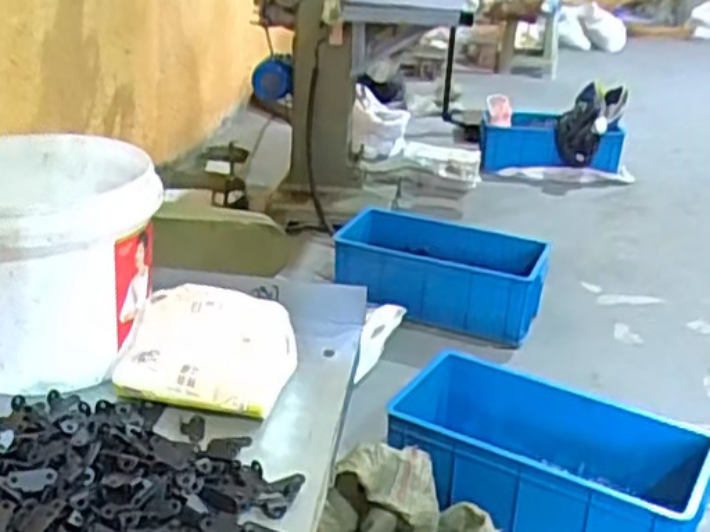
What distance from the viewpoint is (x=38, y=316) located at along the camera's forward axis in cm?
61.5

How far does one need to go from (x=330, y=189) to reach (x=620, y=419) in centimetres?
147.6

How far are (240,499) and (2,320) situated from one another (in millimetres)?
222

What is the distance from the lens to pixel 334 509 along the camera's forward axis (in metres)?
1.462

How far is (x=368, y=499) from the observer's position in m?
1.469

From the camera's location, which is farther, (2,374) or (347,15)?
(347,15)

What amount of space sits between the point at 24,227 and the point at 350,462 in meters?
0.991

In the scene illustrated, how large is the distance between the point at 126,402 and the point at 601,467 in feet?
4.782

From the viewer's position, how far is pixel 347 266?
8.219 ft

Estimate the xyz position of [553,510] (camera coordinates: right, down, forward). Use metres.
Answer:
(0.373, 0.459, 1.629)

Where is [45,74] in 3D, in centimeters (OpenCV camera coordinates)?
(-86.9, -53.9, 236.8)

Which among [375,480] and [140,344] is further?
[375,480]

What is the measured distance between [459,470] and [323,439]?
1.094 metres

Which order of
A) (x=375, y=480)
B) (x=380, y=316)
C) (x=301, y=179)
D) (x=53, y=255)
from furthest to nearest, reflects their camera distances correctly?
(x=301, y=179)
(x=380, y=316)
(x=375, y=480)
(x=53, y=255)

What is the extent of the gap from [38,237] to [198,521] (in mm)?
221

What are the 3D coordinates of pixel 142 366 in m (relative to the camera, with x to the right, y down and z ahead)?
(-0.160, 0.076, 0.638)

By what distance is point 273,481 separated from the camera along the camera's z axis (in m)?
0.563

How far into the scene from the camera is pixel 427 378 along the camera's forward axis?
1897 mm

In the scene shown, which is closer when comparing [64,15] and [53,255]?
[53,255]

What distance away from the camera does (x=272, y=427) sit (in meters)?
0.624

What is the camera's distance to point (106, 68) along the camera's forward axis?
9.001ft

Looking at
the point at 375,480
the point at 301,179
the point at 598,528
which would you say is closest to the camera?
the point at 375,480

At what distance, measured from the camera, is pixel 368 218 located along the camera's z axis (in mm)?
2698
